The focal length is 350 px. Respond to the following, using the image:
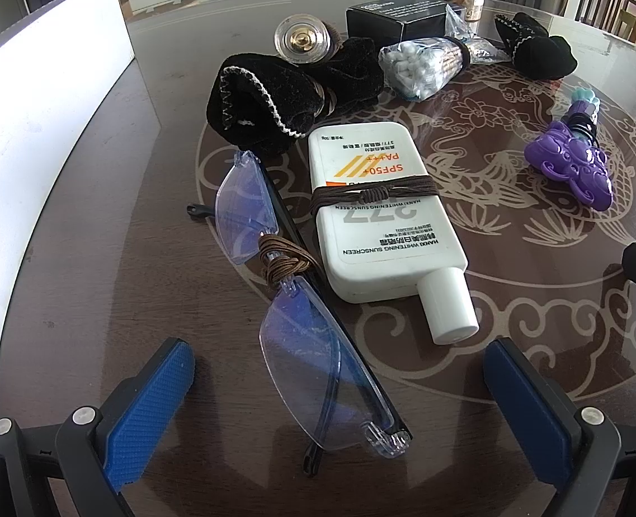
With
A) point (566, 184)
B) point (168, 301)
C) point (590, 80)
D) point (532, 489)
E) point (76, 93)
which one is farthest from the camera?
point (590, 80)

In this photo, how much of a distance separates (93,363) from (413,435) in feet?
0.410

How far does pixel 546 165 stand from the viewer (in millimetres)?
144

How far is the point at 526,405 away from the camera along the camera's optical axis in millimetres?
75

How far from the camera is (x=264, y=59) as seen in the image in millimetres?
124

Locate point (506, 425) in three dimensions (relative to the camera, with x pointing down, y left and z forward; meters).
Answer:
(0.058, -0.064, 0.096)

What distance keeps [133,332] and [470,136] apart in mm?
196

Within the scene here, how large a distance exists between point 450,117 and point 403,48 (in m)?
0.051

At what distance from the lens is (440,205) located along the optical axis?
125 millimetres

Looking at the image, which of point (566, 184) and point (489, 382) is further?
point (566, 184)

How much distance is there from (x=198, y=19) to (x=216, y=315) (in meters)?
0.387

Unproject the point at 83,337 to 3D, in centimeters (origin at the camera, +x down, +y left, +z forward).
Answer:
(3.5, 10.2, 12.2)

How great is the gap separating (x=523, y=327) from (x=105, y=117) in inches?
11.74

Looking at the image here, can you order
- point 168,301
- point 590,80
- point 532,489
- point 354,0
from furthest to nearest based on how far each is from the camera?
point 354,0, point 590,80, point 168,301, point 532,489

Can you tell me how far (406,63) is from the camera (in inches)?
6.68

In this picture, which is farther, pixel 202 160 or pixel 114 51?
pixel 114 51

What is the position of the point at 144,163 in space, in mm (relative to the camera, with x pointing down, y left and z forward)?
(-54, 102, 178)

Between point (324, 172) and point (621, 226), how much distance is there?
0.167 metres

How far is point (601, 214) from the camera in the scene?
0.141 metres

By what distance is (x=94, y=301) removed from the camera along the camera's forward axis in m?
0.131

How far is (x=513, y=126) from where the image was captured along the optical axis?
181 mm

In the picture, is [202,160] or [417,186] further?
[202,160]

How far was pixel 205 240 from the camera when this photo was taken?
145 mm
